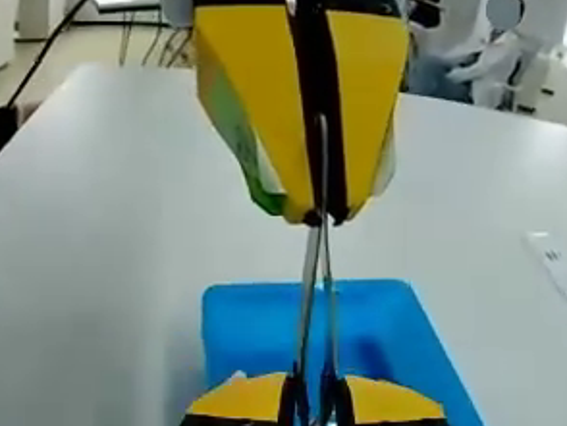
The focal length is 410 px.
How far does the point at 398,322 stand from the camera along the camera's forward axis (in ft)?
0.777

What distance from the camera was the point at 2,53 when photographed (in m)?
2.611

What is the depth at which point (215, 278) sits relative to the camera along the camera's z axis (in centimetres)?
29.2

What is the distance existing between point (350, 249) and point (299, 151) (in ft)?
0.887

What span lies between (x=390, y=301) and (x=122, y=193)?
25.4cm

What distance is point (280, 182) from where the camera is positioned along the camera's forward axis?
3.07 inches

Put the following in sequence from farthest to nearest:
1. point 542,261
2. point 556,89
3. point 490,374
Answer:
point 556,89, point 542,261, point 490,374

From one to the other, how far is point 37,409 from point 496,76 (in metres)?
2.404

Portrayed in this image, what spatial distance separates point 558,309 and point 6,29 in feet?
12.464

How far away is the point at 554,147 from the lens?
685 mm

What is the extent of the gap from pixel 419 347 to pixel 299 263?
0.421 ft

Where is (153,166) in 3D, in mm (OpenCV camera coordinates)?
(-134, -46, 401)

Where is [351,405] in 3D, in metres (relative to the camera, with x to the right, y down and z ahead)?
(0.015, 0.046, 0.088)

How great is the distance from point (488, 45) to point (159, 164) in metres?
2.296

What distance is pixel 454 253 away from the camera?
35.7 cm

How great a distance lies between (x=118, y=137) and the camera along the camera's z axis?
43.9 cm

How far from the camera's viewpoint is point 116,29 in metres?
3.795

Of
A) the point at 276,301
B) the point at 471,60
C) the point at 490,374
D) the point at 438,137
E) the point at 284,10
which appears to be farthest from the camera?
the point at 471,60

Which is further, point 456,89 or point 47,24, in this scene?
point 47,24

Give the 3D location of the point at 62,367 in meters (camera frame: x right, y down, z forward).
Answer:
(-0.134, 0.093, 0.206)

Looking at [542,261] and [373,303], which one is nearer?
[373,303]

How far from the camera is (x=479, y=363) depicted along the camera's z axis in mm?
252
